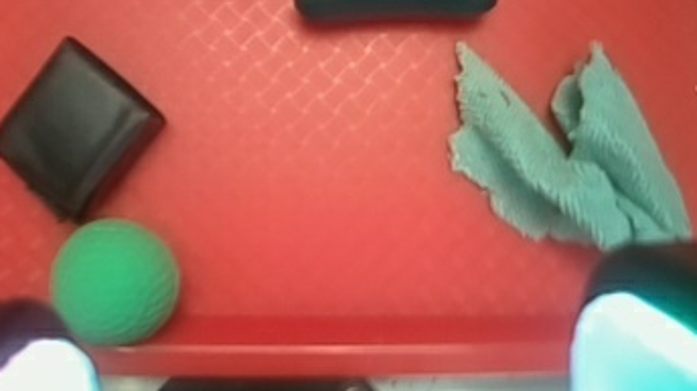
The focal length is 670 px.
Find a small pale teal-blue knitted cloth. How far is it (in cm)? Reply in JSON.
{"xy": [602, 191], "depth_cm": 23.1}
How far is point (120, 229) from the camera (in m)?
0.218
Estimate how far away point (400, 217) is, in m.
0.250
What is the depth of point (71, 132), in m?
0.223
